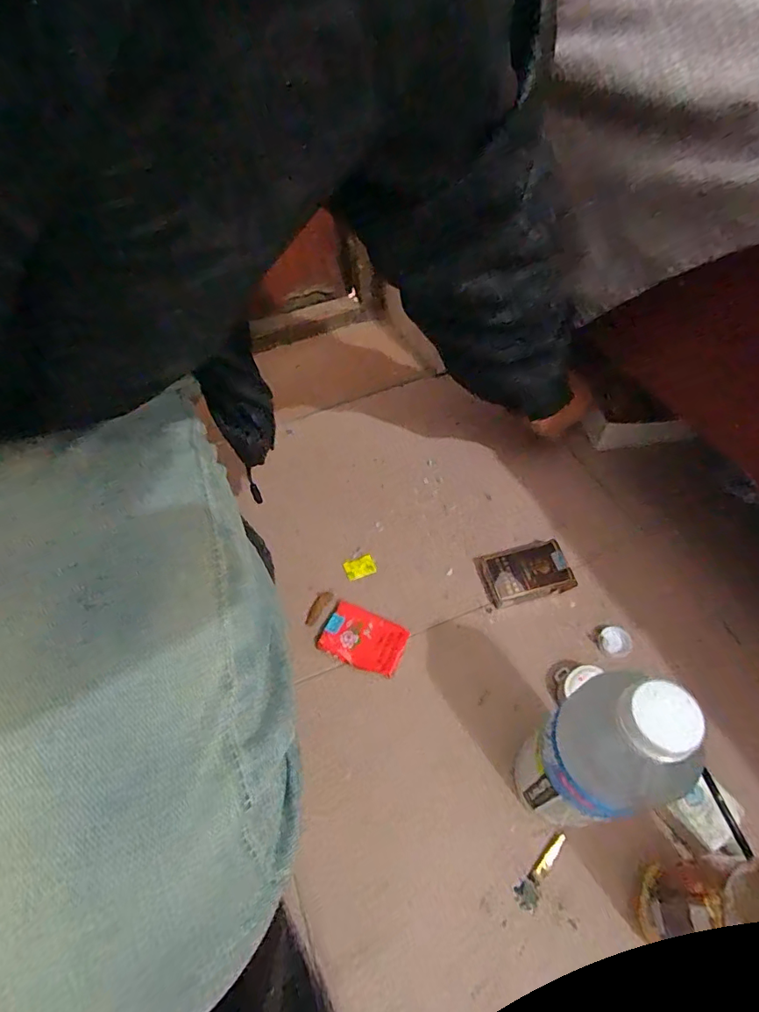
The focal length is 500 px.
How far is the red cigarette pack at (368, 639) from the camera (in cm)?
54.7
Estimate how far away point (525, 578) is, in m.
0.57
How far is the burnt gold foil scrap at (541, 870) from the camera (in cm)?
43.1
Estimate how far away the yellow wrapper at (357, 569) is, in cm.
61.3
